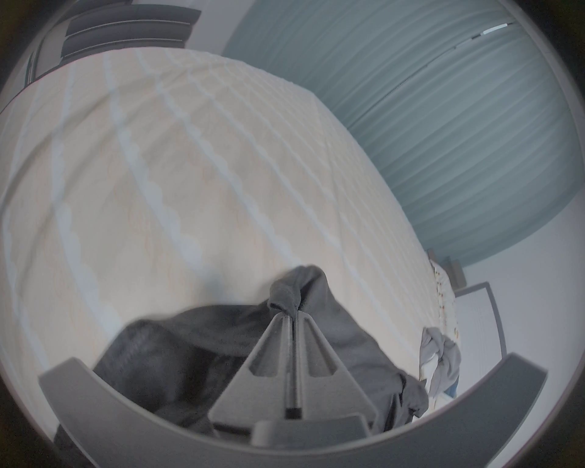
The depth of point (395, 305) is 10.8 inches.
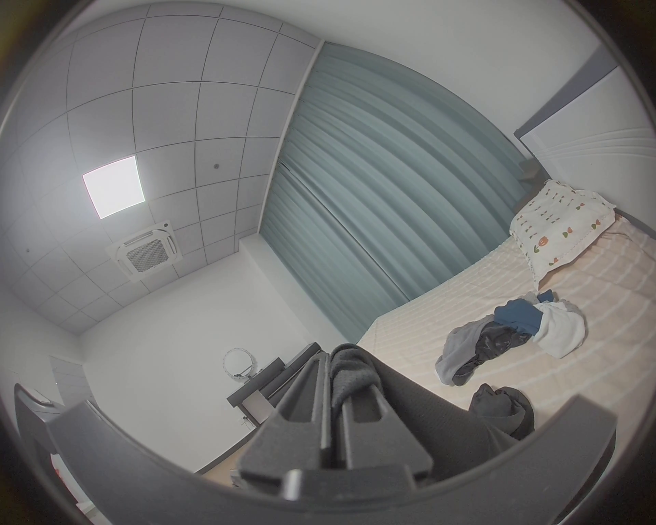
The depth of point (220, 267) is 126.6 inches.
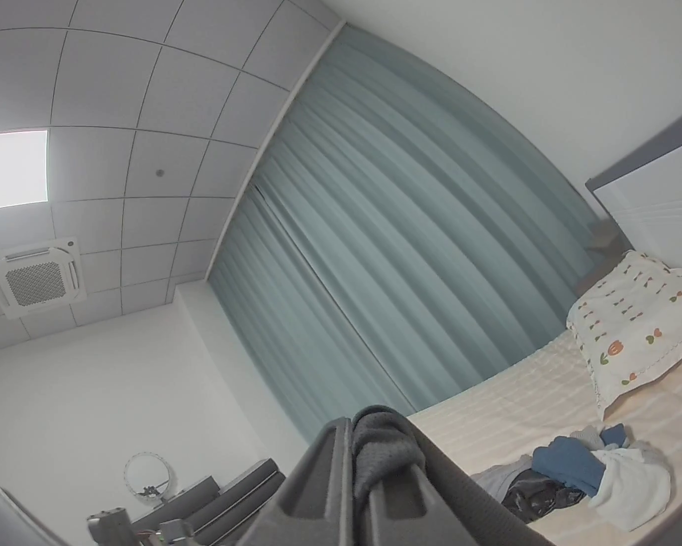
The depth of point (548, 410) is 23.5 inches.
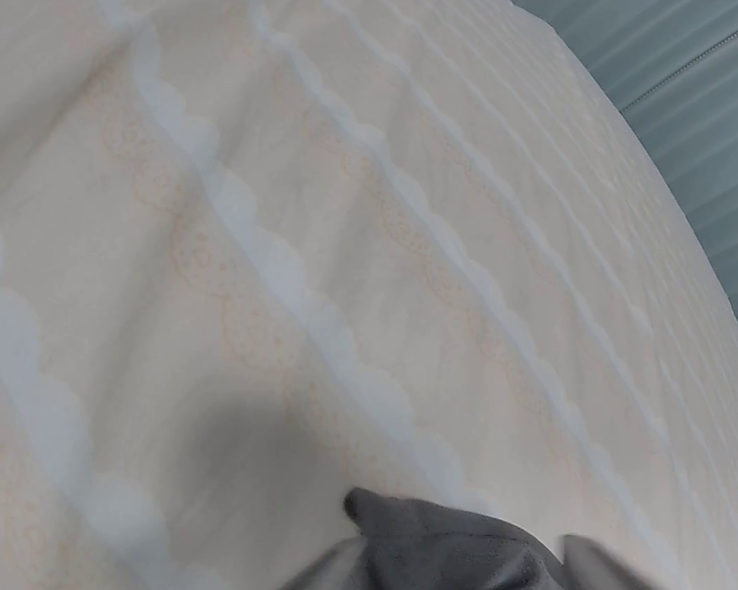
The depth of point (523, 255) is 7.1 inches.
